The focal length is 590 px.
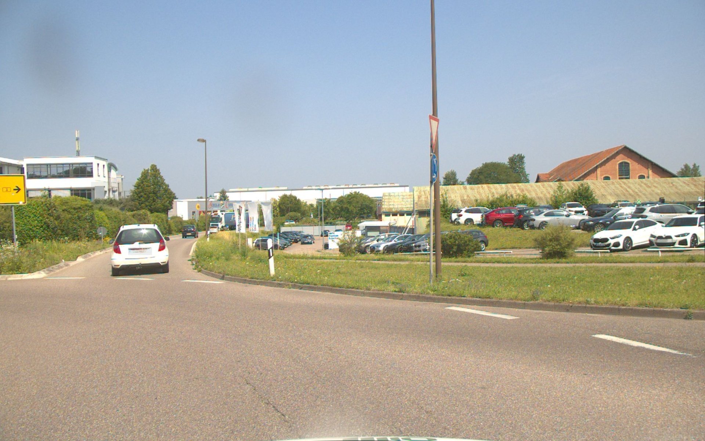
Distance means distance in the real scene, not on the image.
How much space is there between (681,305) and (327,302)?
6.11 m

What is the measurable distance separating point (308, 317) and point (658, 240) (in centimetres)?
2267

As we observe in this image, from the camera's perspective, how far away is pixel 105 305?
38.8 ft

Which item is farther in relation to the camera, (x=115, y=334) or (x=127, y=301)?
(x=127, y=301)

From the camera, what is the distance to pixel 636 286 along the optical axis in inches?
473

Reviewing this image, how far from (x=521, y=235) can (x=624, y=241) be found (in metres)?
12.4

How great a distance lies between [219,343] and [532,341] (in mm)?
3987

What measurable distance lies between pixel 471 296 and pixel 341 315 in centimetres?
271

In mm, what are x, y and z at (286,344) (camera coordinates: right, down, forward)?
(-914, 1557, 7587)

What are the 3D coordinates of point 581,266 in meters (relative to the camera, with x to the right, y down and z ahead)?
(7.01, 1.50, 18.64)

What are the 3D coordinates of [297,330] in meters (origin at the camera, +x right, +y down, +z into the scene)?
(-0.88, 1.56, 8.52)

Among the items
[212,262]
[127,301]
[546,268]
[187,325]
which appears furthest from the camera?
[212,262]

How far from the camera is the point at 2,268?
801 inches

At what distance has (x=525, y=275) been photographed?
16961mm

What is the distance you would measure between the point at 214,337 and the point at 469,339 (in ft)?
11.4

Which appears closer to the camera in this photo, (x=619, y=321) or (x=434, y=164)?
(x=619, y=321)

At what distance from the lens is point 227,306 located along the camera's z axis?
11312 mm

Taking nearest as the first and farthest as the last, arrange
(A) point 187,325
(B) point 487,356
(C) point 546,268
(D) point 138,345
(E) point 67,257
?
(B) point 487,356 → (D) point 138,345 → (A) point 187,325 → (C) point 546,268 → (E) point 67,257

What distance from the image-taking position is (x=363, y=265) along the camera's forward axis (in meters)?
23.5

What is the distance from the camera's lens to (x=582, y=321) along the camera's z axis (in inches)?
349

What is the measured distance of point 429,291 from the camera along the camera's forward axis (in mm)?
11675

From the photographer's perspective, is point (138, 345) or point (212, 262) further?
point (212, 262)

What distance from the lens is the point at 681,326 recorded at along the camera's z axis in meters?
8.28
